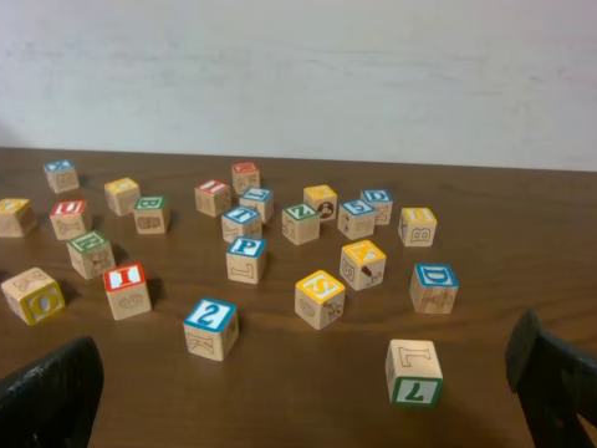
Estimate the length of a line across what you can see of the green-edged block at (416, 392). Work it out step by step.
Actual size ≈ 2.9 cm
Edge pixels: (393, 392), (439, 392)
Size in the image = 439 − 393 = 46 px
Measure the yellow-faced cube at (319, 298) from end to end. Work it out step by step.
Actual size ≈ 4.2 cm
Edge pixels: (301, 317), (338, 280)
Size in the image = √((338 − 301)² + (317 − 280)²) = 52 px
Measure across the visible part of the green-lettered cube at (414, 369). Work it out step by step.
Actual size ≈ 4.2 cm
Edge pixels: (414, 340), (414, 406)
Size in the image = 406 − 340 = 66 px
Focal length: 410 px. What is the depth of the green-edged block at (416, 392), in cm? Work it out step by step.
Distance from the camera = focal length × actual size ÷ size in the image = 410 × 2.9 ÷ 46 = 25.8 cm
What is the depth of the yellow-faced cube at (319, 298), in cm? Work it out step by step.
Distance from the camera = focal length × actual size ÷ size in the image = 410 × 4.2 ÷ 52 = 33.1 cm
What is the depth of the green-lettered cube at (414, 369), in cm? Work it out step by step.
Distance from the camera = focal length × actual size ÷ size in the image = 410 × 4.2 ÷ 66 = 26.1 cm
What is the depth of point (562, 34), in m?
0.503
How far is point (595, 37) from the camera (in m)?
0.504
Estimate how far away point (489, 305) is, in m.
0.346
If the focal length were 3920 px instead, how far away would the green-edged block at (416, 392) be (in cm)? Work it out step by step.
Distance from the camera = focal length × actual size ÷ size in the image = 3920 × 2.9 ÷ 46 = 247.1 cm
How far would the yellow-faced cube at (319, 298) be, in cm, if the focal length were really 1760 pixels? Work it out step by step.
Distance from the camera = focal length × actual size ÷ size in the image = 1760 × 4.2 ÷ 52 = 142.2 cm
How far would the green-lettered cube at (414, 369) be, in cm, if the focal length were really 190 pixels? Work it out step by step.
Distance from the camera = focal length × actual size ÷ size in the image = 190 × 4.2 ÷ 66 = 12.1 cm
